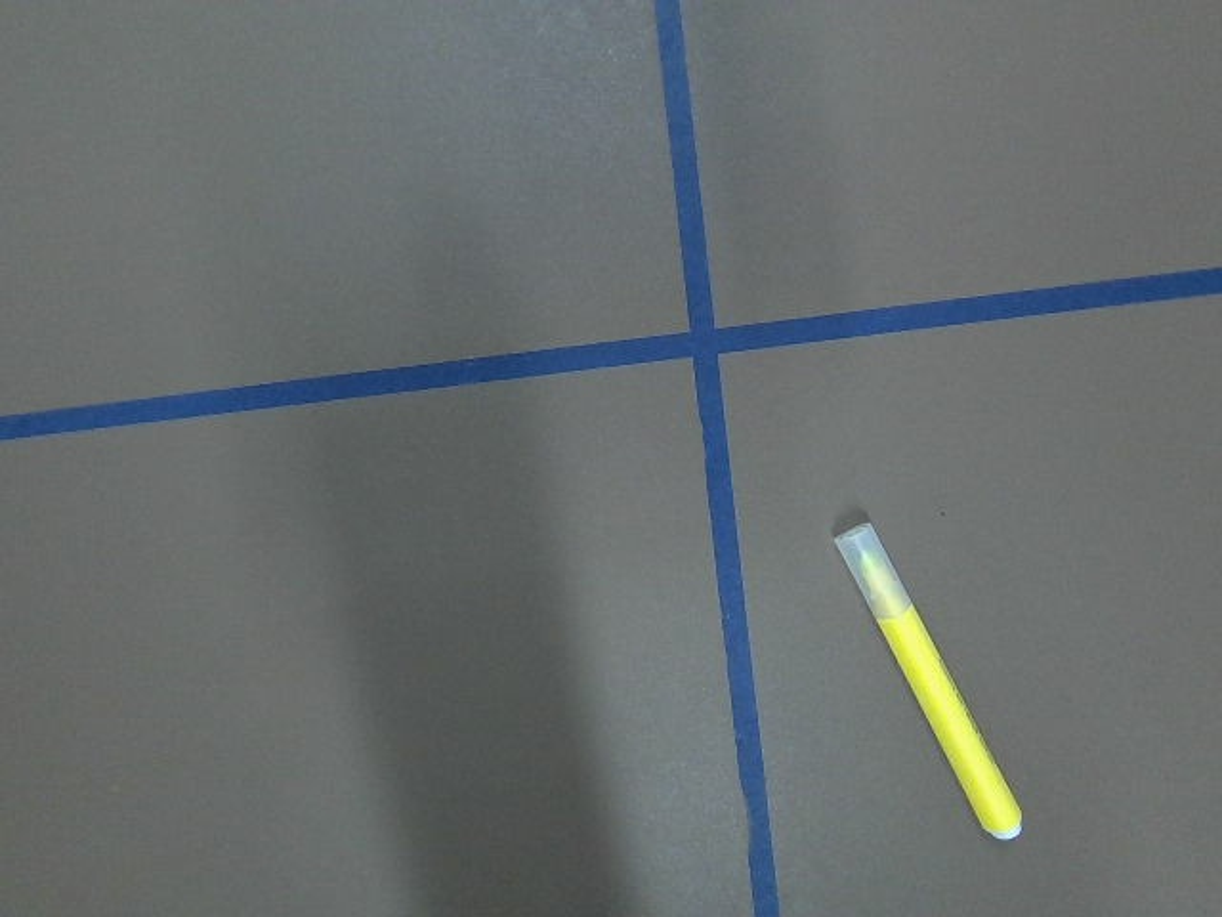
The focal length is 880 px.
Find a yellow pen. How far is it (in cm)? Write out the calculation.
Pixel: (990, 797)
Edges: (851, 528), (1011, 837)
Size in pixels = √((1011 - 851)² + (837 - 528)²) = 348 px
Actual size ≈ 13.7 cm
Distance = focal length × actual size / size in pixels = 880 × 13.7 / 348 = 34.6 cm
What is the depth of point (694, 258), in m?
0.351
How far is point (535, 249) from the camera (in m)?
0.354
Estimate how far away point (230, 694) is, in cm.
36.9
